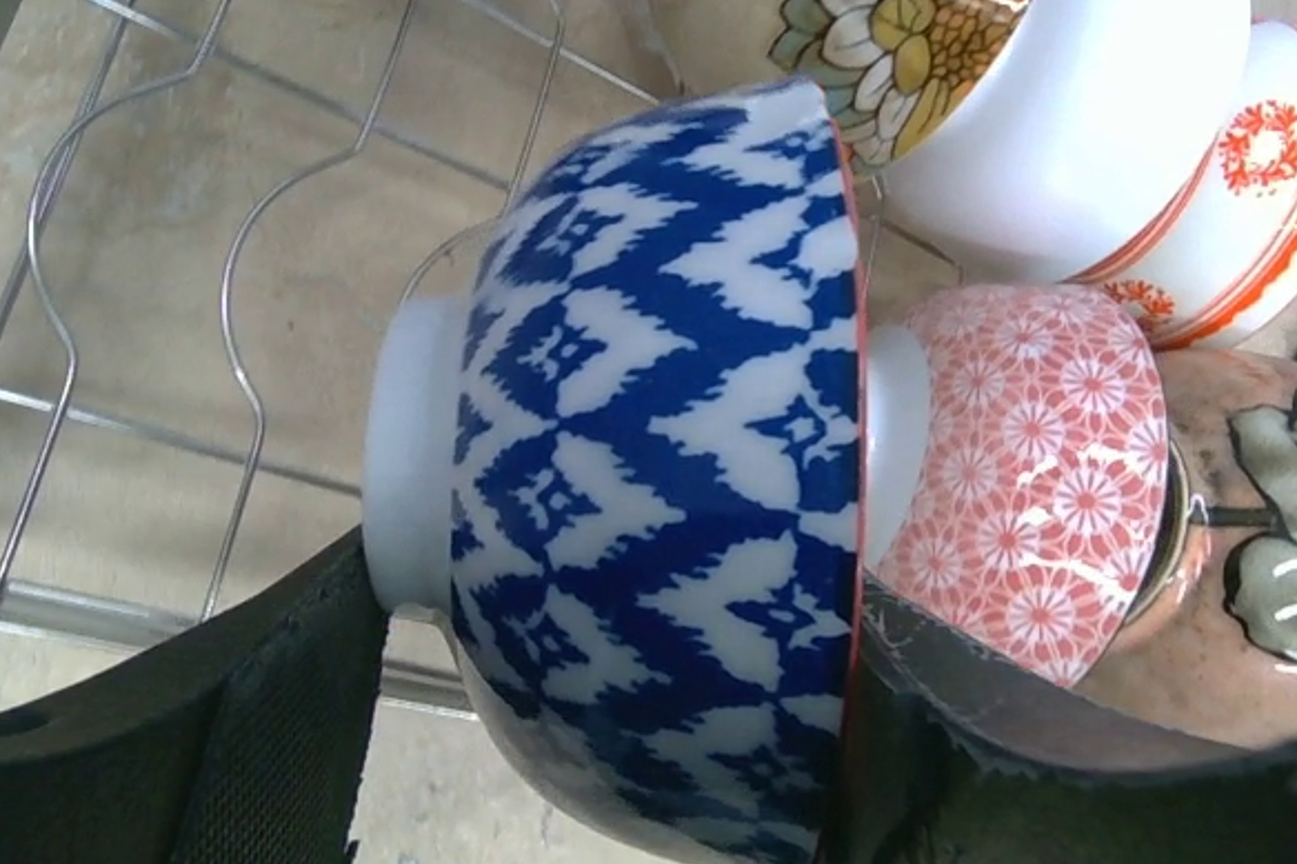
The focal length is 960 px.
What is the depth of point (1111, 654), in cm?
23.4
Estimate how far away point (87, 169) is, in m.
0.235
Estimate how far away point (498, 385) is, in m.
0.103
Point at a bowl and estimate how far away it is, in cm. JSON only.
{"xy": [611, 505], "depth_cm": 9.4}
